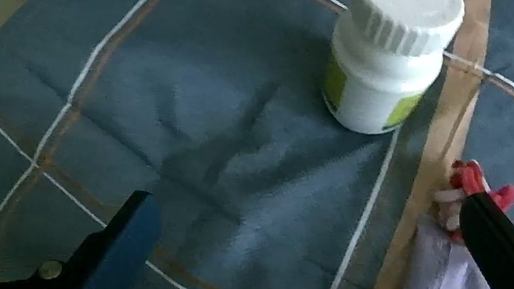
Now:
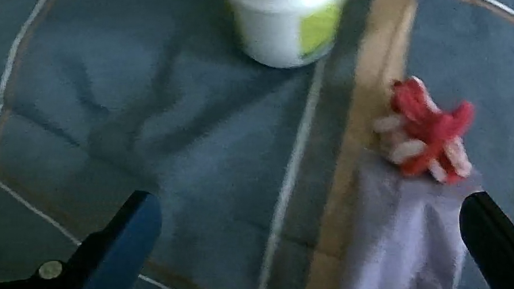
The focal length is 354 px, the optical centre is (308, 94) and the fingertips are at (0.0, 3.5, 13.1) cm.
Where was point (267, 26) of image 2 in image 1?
[367, 99]
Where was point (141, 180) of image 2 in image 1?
[221, 212]
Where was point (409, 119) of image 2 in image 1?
[467, 194]
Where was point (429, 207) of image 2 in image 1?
[470, 268]
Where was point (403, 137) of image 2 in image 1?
[459, 208]
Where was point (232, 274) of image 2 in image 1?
out of view
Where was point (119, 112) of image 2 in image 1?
[202, 142]
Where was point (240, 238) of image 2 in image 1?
[307, 277]
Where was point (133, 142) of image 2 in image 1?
[217, 174]
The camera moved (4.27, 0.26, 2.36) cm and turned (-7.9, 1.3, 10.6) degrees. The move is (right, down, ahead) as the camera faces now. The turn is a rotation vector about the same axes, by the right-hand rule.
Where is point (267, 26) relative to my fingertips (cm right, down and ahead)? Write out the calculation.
In image 1: (367, 99)
Lens distortion: small
With the camera's turn undone = (367, 99) rotated by (7.9, -1.3, -10.6) degrees = (355, 40)
Parallax in x = 355 - 267 = 88 px
Pixels from centre = 355 - 308 = 47 px
Depth = (focal length * move right - pixels from centre * move ahead) / parallax = (354 * 4.27 - 47 * 2.36) / 88 = (1511.58 - 110.92) / 88 = 1400.66 / 88 = 15.9 cm
Right of the camera = (x - centre x) * depth / focal length = (267 - 308) * 15.9 / 354 = -1.8 cm
Down from the camera = (y - centre y) * depth / focal length = (26 - 94) * 15.9 / 354 = -3.1 cm
Offset = (right, down, depth) - fingertips = (-1.8, -3.1, 15.9) - (0.0, 3.5, 13.1) = (-1.8, -6.6, 2.8) cm
Between the fingers? no
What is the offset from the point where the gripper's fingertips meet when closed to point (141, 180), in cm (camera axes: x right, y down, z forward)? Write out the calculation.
In image 1: (221, 212)
Lens distortion: too large to triangulate
Estimated depth: about 16.0 cm
Right of the camera: about -8.4 cm
Down from the camera: about 4.4 cm
Offset = (right, down, depth) - fingertips = (-8.4, 4.4, 16.0) - (0.0, 3.5, 13.1) = (-8.4, 0.9, 2.9) cm
Between the fingers? no
